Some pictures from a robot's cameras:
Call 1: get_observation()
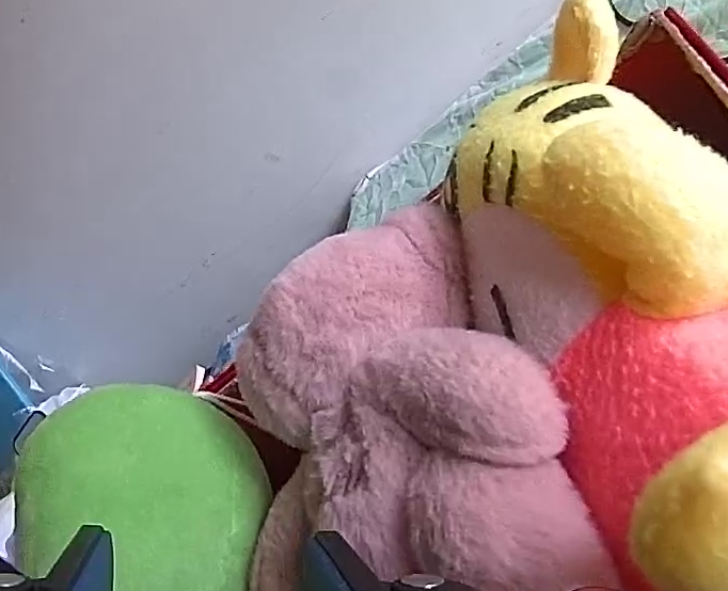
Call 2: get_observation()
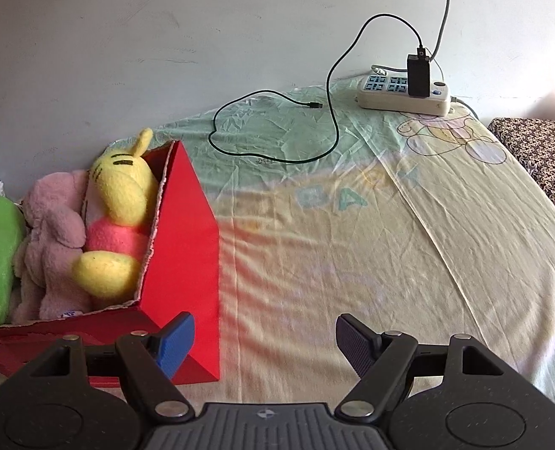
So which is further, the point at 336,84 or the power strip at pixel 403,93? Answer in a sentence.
Of the pair the point at 336,84 and the power strip at pixel 403,93, the one farther out is the point at 336,84.
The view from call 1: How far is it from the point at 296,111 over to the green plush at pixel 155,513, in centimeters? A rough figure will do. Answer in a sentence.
distance from the point at 296,111 to the green plush at pixel 155,513 is roughly 53 cm
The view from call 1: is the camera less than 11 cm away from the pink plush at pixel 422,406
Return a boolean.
false
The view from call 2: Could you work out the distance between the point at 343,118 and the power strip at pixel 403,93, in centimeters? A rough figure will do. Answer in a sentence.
The straight-line distance between the point at 343,118 and the power strip at pixel 403,93 is 11 cm.
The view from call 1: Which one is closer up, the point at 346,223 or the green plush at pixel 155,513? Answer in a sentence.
Of the green plush at pixel 155,513 and the point at 346,223, the one nearer the lens is the green plush at pixel 155,513.
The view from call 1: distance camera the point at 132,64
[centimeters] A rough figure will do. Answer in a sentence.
The point at 132,64 sits 64 cm from the camera.
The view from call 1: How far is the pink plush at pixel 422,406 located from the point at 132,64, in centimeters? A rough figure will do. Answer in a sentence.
The point at 132,64 lies at a distance from the pink plush at pixel 422,406 of about 57 cm.
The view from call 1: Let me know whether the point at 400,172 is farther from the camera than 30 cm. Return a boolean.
true
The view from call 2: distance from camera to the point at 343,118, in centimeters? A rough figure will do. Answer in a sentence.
The image puts the point at 343,118 at a depth of 50 cm.
